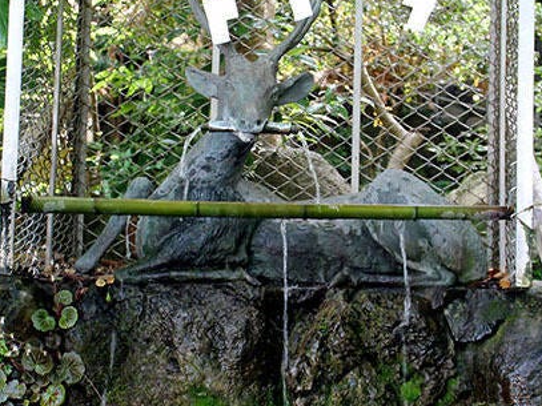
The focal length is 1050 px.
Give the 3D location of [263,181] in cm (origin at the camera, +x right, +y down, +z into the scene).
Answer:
(-4, -11, 529)

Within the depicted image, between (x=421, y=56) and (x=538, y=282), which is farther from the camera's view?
(x=421, y=56)

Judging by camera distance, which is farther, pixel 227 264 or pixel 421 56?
pixel 421 56

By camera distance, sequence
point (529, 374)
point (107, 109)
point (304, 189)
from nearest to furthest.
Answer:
1. point (529, 374)
2. point (304, 189)
3. point (107, 109)

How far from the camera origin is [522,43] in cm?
392

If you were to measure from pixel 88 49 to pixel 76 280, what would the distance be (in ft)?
4.71

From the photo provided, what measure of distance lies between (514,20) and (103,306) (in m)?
2.01

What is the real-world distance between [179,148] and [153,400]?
2.22 meters

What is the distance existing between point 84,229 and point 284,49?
1.53 m

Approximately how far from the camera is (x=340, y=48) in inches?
213

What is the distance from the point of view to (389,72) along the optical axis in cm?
573

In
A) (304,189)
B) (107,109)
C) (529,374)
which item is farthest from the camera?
(107,109)

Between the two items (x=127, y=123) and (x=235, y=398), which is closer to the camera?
(x=235, y=398)

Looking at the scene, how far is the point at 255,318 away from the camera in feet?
12.4

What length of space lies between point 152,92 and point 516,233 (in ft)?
7.98

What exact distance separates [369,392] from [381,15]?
2579 millimetres

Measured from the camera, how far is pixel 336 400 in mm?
3682

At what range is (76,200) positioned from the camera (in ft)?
11.8

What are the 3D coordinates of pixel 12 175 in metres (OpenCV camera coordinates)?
(-0.95, -0.10, 3.88)

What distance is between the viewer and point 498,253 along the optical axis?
462 cm

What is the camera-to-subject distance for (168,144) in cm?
557

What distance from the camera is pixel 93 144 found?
17.6 ft

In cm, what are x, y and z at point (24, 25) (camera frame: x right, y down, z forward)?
(-97, -70, 412)
